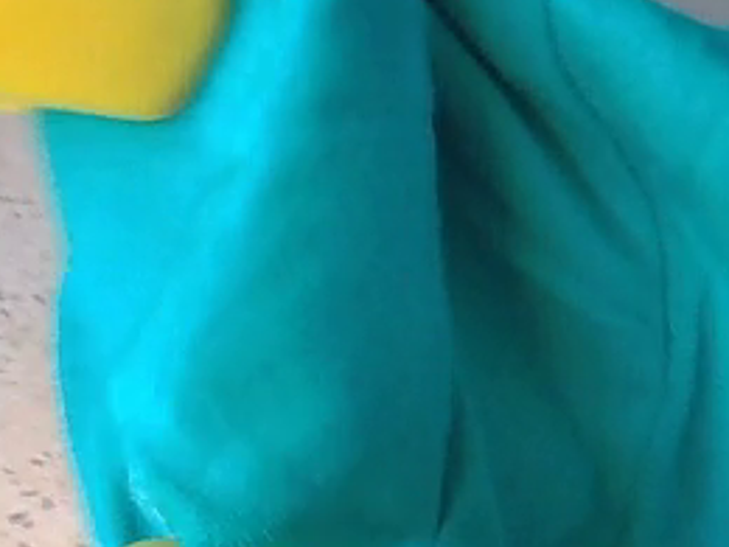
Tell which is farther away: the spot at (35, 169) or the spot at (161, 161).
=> the spot at (35, 169)
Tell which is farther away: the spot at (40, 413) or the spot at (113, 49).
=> the spot at (40, 413)
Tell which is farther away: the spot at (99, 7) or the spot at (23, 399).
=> the spot at (23, 399)
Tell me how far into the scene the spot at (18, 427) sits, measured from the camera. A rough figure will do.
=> around 36 centimeters
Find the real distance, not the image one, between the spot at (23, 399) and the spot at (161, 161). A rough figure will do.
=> around 28 centimeters
